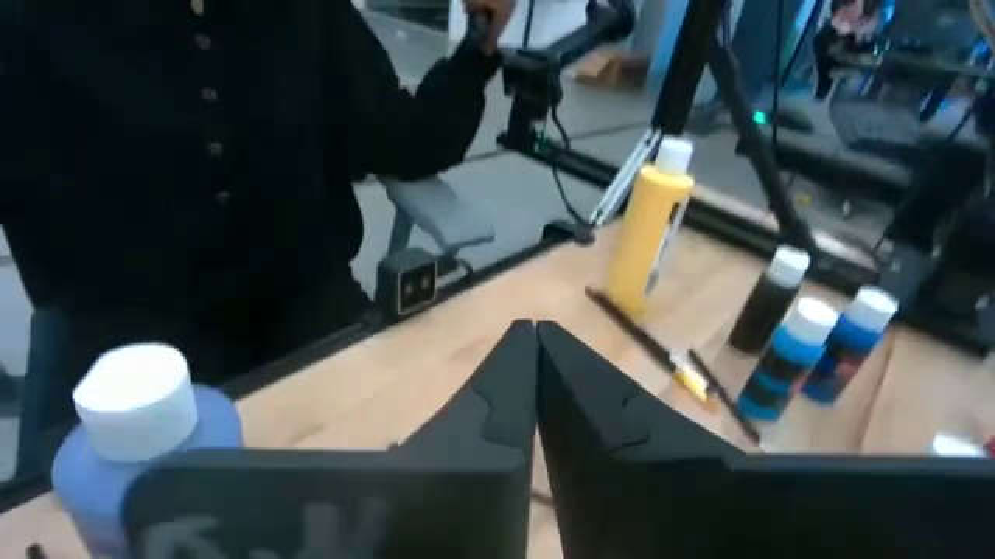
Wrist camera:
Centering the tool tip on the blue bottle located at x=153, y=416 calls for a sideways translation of 104mm left.
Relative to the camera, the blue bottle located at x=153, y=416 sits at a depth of 137mm.
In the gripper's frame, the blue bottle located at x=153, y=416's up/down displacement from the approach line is 27mm down.
